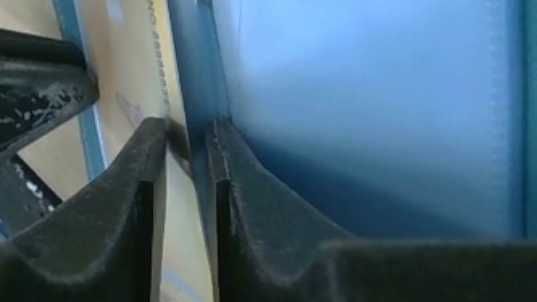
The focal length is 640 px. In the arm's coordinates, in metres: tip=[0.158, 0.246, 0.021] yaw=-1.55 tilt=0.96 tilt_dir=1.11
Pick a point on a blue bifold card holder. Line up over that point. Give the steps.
Blue bifold card holder: pixel (413, 68)
Going straight down, the gripper lands at: (186, 128)
Offset right in the image ≈ 0.051 m
Offset up in the image ≈ 0.036 m
Image right, in the arm's axes = (cos(yaw), sin(yaw)) = (cos(-1.55), sin(-1.55)) = (0.021, -1.000)
Image up, in the arm's axes = (-sin(yaw), cos(yaw)) = (1.000, 0.021)
Move = offset right · image right + offset up · image up = 0.051 · (0.021, -1.000) + 0.036 · (1.000, 0.021) = (0.037, -0.050) m
Target = tip + move = (0.158, 0.246) + (0.037, -0.050) = (0.195, 0.196) m
Length of the move = √(0.037² + (-0.050)²) = 0.062 m
Lined up to begin with (within 0.02 m)? 0.062 ≥ 0.02, so no
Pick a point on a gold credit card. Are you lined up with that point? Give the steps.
Gold credit card: pixel (123, 5)
Going straight down, the gripper lands at: (186, 128)
Offset right in the image ≈ -0.026 m
Offset up in the image ≈ 0.023 m
Image right, in the arm's axes = (cos(yaw), sin(yaw)) = (cos(-1.55), sin(-1.55)) = (0.021, -1.000)
Image up, in the arm's axes = (-sin(yaw), cos(yaw)) = (1.000, 0.021)
Move = offset right · image right + offset up · image up = -0.026 · (0.021, -1.000) + 0.023 · (1.000, 0.021) = (0.022, 0.026) m
Target = tip + move = (0.158, 0.246) + (0.022, 0.026) = (0.180, 0.272) m
Length of the move = √(0.022² + 0.026²) = 0.034 m
Lined up (within 0.02 m)? 0.034 ≥ 0.02, so no
